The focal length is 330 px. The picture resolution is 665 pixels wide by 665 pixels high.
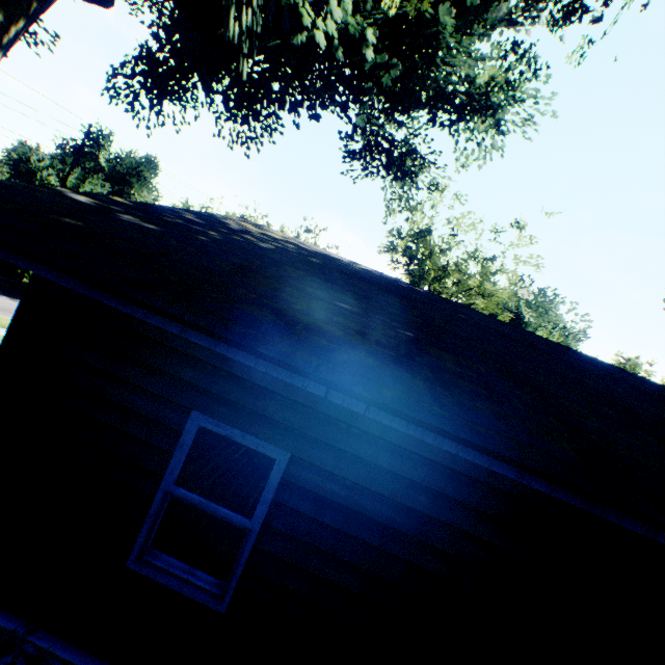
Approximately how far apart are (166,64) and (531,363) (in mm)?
28595

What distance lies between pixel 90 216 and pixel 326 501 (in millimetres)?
3548

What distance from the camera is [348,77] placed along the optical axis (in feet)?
68.6

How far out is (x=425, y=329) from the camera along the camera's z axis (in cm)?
399

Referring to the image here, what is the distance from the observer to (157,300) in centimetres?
198

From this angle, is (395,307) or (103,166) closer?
(395,307)

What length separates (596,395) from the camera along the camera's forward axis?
4078 millimetres

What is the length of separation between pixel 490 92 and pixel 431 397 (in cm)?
2597

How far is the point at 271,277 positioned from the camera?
360cm

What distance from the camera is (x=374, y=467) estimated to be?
3.10 metres

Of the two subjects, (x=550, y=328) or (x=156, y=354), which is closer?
(x=156, y=354)

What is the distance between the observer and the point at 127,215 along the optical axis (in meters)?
3.87

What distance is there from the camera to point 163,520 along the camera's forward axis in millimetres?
5359

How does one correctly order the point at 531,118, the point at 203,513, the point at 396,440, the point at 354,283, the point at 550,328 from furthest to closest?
the point at 550,328, the point at 531,118, the point at 203,513, the point at 354,283, the point at 396,440

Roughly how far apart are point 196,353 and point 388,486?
2.22 m

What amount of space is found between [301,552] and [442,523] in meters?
1.33

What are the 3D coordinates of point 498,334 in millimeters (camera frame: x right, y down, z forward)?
(2944, 28, 5906)

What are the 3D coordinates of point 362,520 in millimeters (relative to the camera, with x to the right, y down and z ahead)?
(275, 1740, 3084)

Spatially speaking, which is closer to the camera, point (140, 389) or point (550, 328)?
point (140, 389)

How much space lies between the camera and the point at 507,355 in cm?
435

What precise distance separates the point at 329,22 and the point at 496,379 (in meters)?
9.00

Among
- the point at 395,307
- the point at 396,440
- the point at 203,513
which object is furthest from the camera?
the point at 203,513

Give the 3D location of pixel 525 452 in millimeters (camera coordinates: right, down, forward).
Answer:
(1094, 681, 1888)
